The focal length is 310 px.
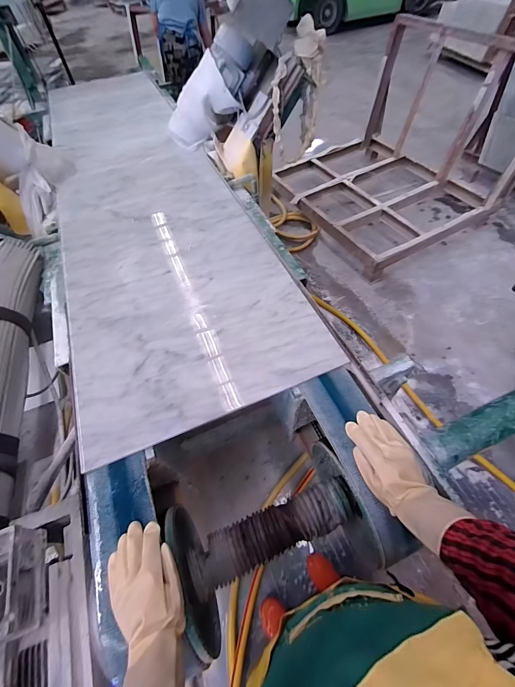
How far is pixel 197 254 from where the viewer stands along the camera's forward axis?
953 millimetres

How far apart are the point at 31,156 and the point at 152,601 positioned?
1.424m

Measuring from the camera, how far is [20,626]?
439 millimetres

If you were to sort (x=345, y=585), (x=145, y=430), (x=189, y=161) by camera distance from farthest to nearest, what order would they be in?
(x=189, y=161), (x=145, y=430), (x=345, y=585)

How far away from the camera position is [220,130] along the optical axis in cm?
135.6

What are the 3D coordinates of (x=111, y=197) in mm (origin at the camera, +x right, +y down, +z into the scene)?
(-540, -544, 1145)

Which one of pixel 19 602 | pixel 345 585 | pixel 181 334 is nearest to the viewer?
pixel 345 585

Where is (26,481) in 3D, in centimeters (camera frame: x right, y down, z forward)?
(-62.0, 37.0, 82.8)

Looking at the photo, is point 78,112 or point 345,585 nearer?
point 345,585

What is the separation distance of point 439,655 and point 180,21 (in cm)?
303.0

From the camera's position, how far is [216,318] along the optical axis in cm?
80.0

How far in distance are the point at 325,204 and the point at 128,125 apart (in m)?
1.325

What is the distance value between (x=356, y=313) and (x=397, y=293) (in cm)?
28.8

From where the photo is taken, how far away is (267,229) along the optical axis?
98.3cm

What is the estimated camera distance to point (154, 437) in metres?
0.623

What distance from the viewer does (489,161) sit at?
2167mm

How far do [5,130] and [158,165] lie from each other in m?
0.505

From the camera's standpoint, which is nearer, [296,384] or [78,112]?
[296,384]

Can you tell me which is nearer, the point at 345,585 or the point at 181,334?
the point at 345,585

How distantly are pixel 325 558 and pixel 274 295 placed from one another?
923mm

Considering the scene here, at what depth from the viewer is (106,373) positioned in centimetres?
72.5

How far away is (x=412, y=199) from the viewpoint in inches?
82.95

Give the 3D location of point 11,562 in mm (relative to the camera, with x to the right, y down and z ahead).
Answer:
(-368, 328, 461)
